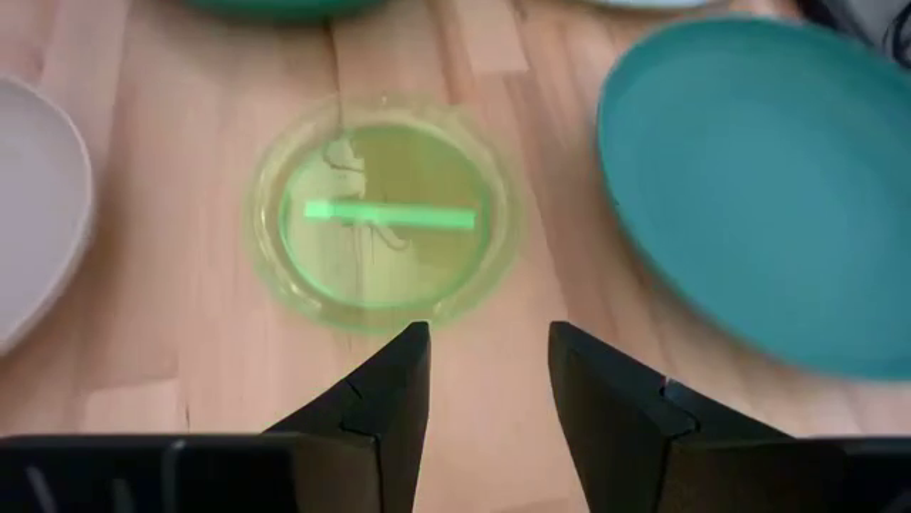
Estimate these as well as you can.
- What's the image-vertical offset of the teal plate located at 755,116 from the gripper's line in the wrist camera? (in mm) No need to be exact.
- 37 millimetres up
- what sideways move puts the gripper in line with the translucent neon-green plate located at 380,213? (in mm) No need to be exact.
- 53 millimetres left
- How far must you still advance to be level with the translucent neon-green plate located at 380,213? (in mm) No need to be exact.
- 165 millimetres
- Is the teal plate located at 755,116 located on the left relative to the gripper in this image?
- no
- What's the along-axis gap between the gripper tips and the teal plate located at 755,116? (in mm) No need to be exact.
- 246 millimetres
